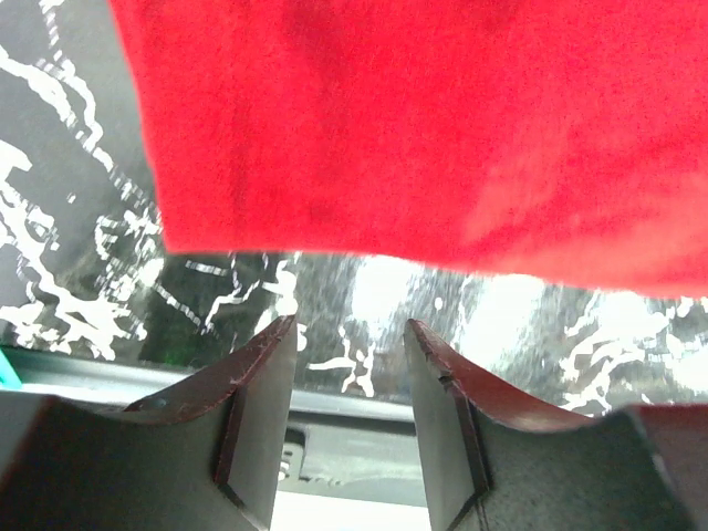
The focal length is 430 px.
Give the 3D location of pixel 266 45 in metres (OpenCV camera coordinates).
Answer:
(-0.023, -0.057, 0.109)

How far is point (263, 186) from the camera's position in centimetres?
13.8

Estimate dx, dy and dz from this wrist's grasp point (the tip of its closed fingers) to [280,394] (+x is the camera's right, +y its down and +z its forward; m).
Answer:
(-0.019, 0.016, -0.027)

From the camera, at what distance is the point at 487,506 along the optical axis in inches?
2.62

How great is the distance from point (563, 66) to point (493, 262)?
65 millimetres

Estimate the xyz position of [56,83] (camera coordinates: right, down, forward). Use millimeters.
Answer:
(-86, -53, 122)

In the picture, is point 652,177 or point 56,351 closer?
point 652,177

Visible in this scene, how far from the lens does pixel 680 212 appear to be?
0.124 m

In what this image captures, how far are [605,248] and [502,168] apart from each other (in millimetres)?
43

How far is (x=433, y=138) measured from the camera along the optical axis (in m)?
0.121

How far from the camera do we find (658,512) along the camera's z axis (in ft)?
0.108

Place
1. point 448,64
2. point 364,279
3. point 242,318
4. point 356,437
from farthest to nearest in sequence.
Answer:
point 356,437 → point 242,318 → point 364,279 → point 448,64

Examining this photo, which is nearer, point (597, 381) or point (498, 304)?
point (498, 304)

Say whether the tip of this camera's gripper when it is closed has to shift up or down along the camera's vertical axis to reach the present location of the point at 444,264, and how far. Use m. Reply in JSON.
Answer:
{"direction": "up", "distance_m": 0.021}

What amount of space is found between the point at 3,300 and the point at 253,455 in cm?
17.7

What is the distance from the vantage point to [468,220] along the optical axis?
13.9 centimetres

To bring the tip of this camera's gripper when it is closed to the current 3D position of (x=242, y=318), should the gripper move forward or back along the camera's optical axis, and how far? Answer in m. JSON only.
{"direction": "forward", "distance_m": 0.046}

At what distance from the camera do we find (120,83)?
121 millimetres

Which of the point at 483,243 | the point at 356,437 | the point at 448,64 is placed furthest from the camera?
the point at 356,437

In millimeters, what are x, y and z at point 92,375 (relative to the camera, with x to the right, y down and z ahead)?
(-146, 59, 237)

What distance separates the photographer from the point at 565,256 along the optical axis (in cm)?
14.0

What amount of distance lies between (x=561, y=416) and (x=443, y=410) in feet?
0.100

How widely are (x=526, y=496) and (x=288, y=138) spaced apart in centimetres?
10.6

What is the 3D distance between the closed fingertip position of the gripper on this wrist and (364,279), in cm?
2.9

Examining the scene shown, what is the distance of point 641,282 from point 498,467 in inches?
4.70

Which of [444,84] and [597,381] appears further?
[597,381]

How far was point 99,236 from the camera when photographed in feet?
0.538
